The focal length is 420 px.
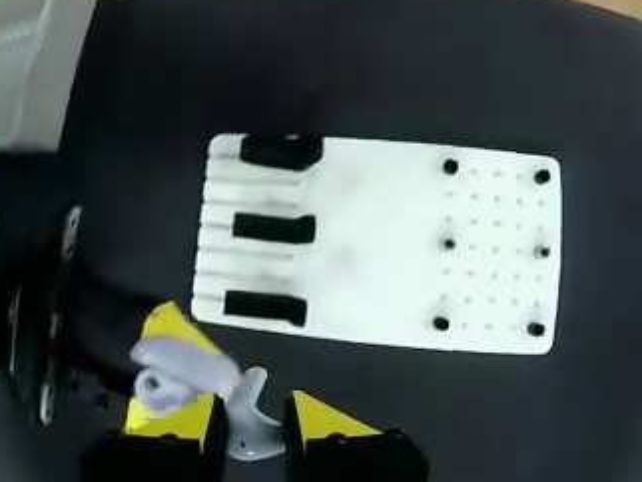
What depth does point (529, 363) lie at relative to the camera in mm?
304

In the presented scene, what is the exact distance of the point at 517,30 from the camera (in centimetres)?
33.0

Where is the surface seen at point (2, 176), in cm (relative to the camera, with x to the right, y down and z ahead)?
(-36.8, -7.9, 38.8)

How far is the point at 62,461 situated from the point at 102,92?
402mm

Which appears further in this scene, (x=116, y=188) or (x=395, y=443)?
(x=116, y=188)

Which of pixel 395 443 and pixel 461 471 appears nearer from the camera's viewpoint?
pixel 395 443

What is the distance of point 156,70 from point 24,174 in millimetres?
193

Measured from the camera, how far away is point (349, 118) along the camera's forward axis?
342 mm

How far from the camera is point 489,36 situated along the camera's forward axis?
1.093ft

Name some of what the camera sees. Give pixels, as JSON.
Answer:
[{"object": "small pale earbud", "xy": [256, 433]}]

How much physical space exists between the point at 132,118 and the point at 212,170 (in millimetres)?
112

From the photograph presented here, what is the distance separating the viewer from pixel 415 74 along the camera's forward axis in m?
0.338

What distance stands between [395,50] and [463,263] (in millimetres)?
191

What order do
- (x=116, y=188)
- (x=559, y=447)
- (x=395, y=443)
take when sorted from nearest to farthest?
(x=395, y=443) → (x=559, y=447) → (x=116, y=188)

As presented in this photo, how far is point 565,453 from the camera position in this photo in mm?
290

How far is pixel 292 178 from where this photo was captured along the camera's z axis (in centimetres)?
33.5

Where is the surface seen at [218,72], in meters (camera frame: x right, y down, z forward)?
(-0.092, -0.158, 0.362)

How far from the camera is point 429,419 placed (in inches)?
12.19
